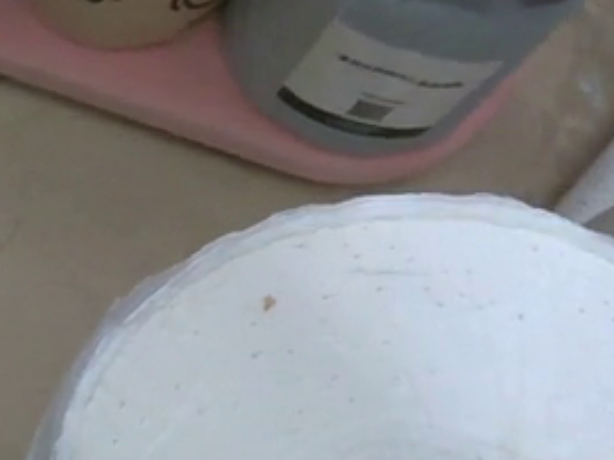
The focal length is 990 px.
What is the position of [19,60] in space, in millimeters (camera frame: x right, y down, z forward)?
(-118, -69, 395)

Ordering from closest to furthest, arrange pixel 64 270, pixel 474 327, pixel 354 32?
pixel 474 327
pixel 354 32
pixel 64 270

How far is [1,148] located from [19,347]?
86mm

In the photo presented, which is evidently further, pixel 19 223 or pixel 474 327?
pixel 19 223

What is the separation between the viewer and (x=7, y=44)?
1.293 feet

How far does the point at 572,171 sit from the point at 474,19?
18.4 centimetres

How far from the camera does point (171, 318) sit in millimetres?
131

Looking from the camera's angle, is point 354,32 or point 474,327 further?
point 354,32

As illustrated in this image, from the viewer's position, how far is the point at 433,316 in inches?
5.34

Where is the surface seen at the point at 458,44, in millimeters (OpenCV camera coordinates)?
(48, -60, 330)

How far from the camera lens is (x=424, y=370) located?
13.4cm

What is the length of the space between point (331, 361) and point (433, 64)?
0.223 m

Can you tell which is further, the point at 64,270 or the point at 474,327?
the point at 64,270

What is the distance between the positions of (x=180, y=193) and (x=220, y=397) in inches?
11.75

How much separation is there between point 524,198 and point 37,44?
23.2cm

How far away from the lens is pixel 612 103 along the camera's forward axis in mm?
503

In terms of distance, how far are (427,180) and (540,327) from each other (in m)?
0.322

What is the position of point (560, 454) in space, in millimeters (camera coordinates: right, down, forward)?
(35, 31, 139)

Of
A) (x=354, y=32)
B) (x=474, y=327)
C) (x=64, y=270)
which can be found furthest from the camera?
(x=64, y=270)

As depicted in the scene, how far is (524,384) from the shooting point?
0.453 feet

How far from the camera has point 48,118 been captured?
0.416m

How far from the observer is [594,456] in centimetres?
14.1

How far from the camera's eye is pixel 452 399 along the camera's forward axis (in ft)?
0.442
